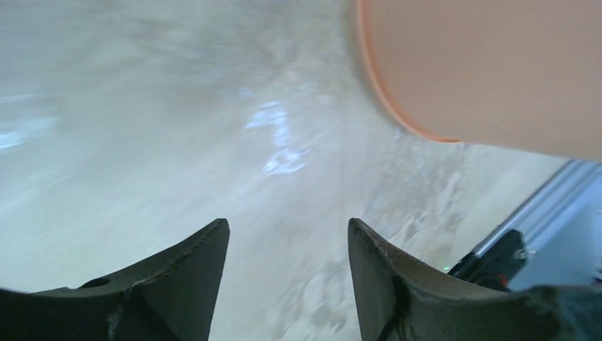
Which lies at the greater depth: the spot at pixel x=130, y=319 or the spot at pixel x=160, y=110? -> The spot at pixel x=160, y=110 is further.
Find the distance between the spot at pixel x=241, y=265 and the camera. In m, please. Roughly is fine. -> 0.26 m or so.
Could you tell me how far apart the spot at pixel x=207, y=199 and the spot at pixel x=241, y=265 really are, in m? Roughly is fine. -> The distance is about 0.07 m.
how much behind the spot at pixel x=207, y=199 is the spot at pixel x=546, y=223
In m, please. Roughly is fine. -> The spot at pixel x=546, y=223 is 0.21 m farther back.
Measure the spot at pixel x=305, y=235 to the spot at pixel x=546, y=223, straight line. In m, please. Roughly is fine. -> About 0.39 m apart.
Can you tell how far the spot at pixel x=305, y=235 is from the camera, in m? Roughly is fine. -> It's about 0.28 m away.
Where along the depth axis is the spot at pixel x=370, y=124, counting from the camera, in m? Roughly is fine. -> Maybe 0.27 m.
